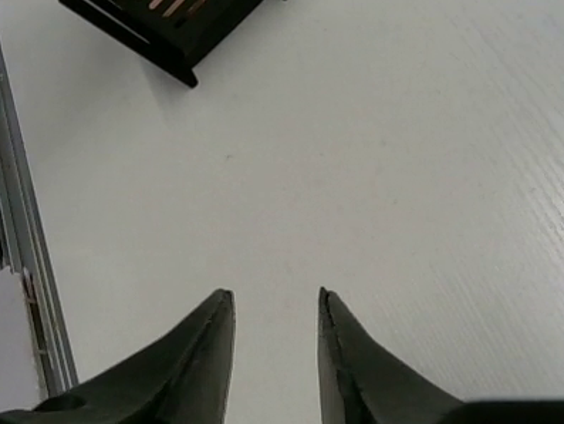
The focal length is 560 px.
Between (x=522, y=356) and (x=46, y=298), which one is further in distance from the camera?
(x=46, y=298)

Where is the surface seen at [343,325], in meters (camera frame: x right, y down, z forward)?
(0.013, 0.024, 0.115)

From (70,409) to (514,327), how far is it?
264mm

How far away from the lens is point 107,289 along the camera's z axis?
45.4cm

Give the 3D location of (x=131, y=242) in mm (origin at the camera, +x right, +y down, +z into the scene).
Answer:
(-121, 25, 453)

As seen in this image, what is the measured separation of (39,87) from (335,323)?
556 millimetres

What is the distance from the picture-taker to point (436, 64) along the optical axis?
35.0cm

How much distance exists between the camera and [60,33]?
1.927 ft

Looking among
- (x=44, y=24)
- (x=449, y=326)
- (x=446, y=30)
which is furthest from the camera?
(x=44, y=24)

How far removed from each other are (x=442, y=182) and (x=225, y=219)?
15.9 centimetres

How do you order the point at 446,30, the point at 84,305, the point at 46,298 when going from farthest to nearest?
1. the point at 46,298
2. the point at 84,305
3. the point at 446,30

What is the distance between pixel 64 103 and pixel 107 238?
0.165 m

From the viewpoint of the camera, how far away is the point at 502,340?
0.287 m

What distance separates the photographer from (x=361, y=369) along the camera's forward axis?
0.090 m

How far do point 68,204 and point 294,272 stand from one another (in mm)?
252

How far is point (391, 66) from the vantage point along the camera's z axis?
0.367m

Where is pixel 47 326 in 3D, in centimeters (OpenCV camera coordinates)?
(-20.4, 10.0, 48.4)

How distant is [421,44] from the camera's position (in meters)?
0.360

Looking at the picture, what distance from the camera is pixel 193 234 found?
1.377 ft

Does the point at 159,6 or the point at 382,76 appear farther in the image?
the point at 159,6

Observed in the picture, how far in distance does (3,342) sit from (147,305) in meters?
0.171

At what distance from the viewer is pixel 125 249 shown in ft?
1.492

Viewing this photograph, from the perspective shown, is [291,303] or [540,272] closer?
[540,272]
